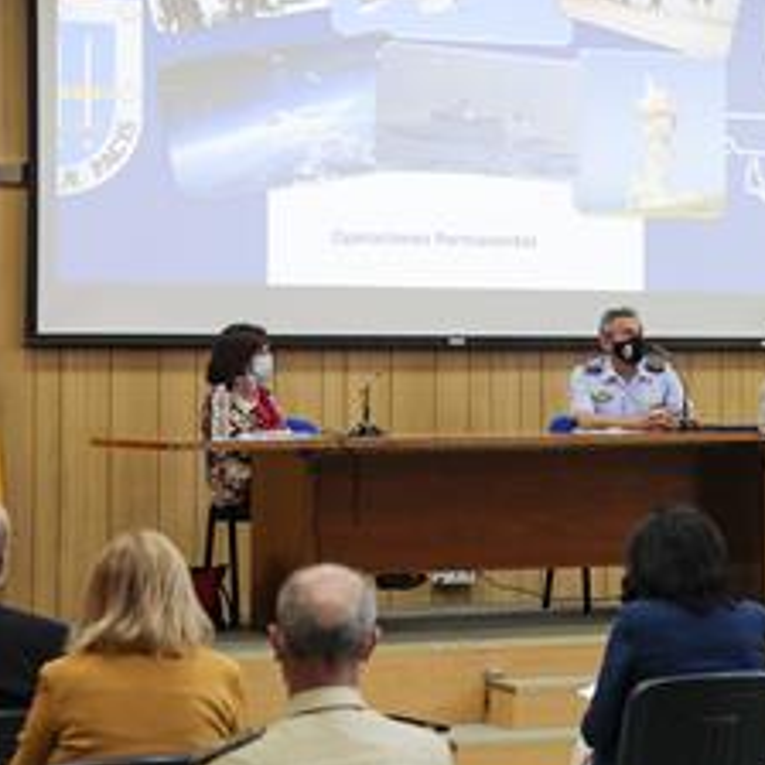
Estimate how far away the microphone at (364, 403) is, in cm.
987.5
